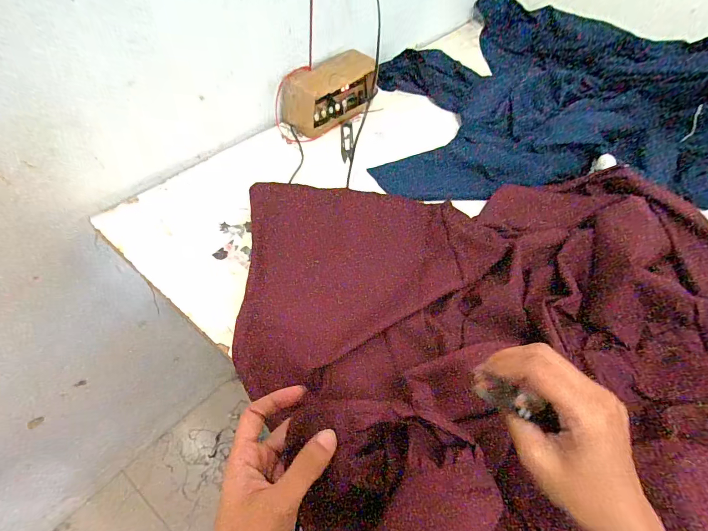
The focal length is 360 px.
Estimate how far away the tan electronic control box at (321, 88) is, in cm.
67.0
